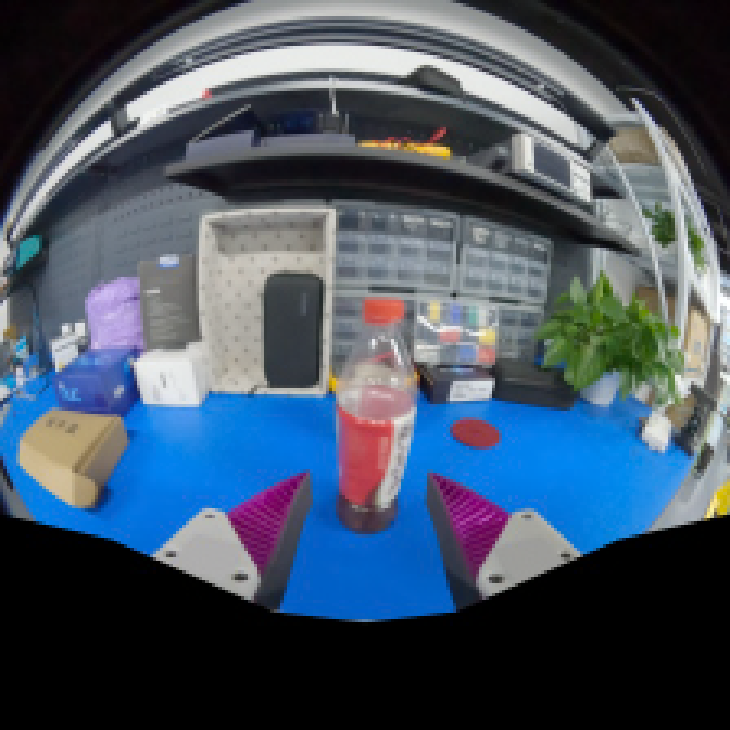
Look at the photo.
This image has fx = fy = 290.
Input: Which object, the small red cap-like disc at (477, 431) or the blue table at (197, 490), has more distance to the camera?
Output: the small red cap-like disc
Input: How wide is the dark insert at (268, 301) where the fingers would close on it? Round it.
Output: 10 centimetres
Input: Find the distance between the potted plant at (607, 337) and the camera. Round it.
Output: 40 centimetres
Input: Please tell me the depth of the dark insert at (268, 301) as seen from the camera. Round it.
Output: 47 centimetres
